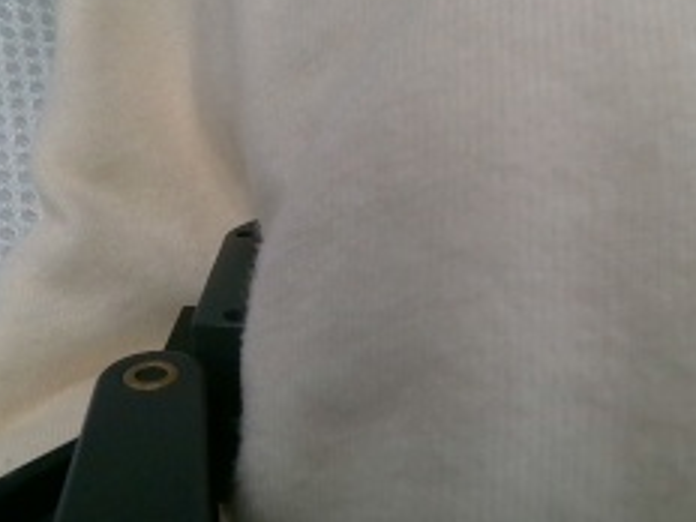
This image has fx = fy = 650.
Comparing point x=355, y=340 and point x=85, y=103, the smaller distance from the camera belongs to point x=355, y=340.
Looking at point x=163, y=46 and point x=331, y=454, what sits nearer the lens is point x=331, y=454.
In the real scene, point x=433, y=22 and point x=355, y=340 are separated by 3.3 cm, point to point.
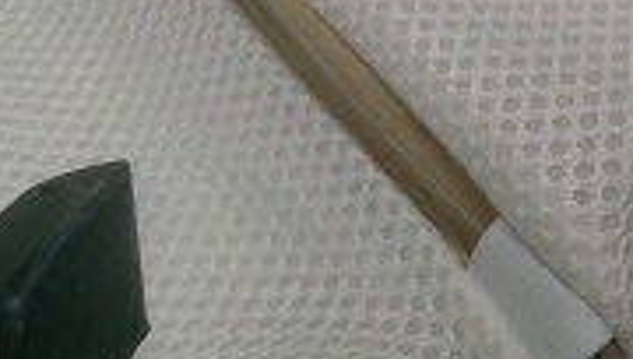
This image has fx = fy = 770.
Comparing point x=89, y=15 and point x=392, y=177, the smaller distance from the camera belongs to point x=392, y=177.
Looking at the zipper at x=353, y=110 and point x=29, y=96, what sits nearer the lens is the zipper at x=353, y=110.
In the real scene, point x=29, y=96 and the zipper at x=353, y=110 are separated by 6.5 cm, point to point.
